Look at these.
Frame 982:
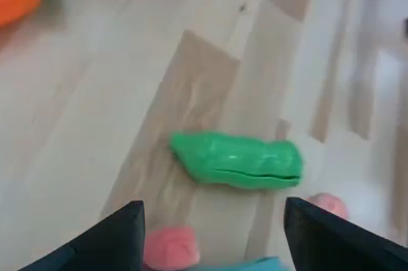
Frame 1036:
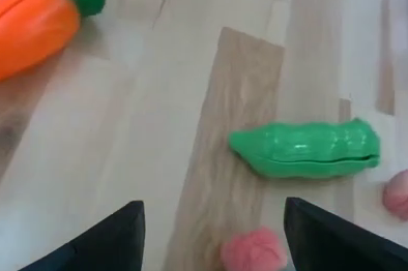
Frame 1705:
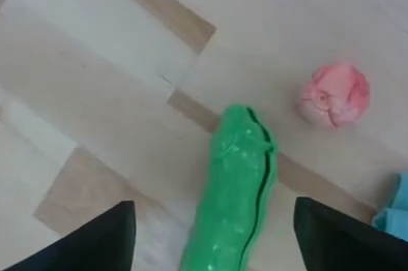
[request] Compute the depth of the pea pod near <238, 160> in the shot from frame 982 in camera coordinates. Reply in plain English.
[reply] Relative to the camera, the pea pod near <238, 160> in the shot from frame 982 sits at a depth of 19.4 centimetres.
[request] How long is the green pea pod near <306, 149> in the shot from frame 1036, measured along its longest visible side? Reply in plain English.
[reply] The true length of the green pea pod near <306, 149> in the shot from frame 1036, not its pixel size, is 8.4 centimetres.
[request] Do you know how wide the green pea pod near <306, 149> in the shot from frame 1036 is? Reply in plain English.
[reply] Edge to edge, the green pea pod near <306, 149> in the shot from frame 1036 spans 2.9 centimetres.
